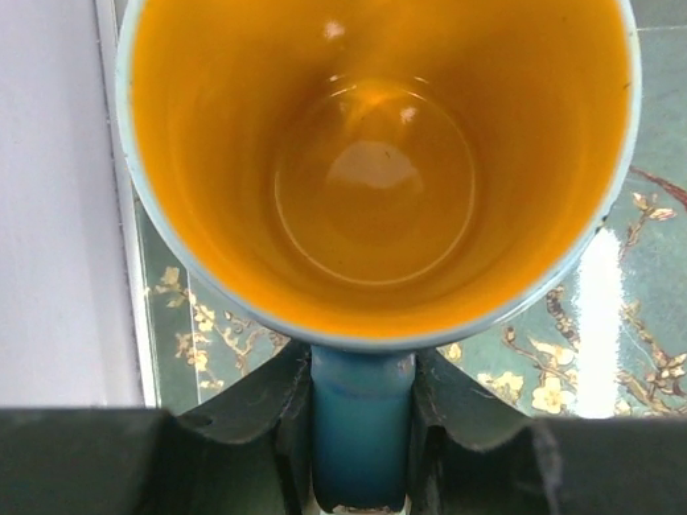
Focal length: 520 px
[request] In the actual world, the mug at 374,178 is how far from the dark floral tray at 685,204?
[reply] 126 mm.
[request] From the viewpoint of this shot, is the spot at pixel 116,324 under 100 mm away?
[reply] No.
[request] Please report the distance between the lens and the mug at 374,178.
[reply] 140 mm.
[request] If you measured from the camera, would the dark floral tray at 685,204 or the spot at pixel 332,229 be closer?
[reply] The spot at pixel 332,229.
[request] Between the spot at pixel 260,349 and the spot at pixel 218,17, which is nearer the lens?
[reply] The spot at pixel 218,17.
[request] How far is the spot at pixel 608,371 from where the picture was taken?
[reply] 198 mm.
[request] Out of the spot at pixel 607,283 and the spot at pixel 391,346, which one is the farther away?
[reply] The spot at pixel 607,283.
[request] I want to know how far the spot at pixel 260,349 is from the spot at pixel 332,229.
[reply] 100 mm.
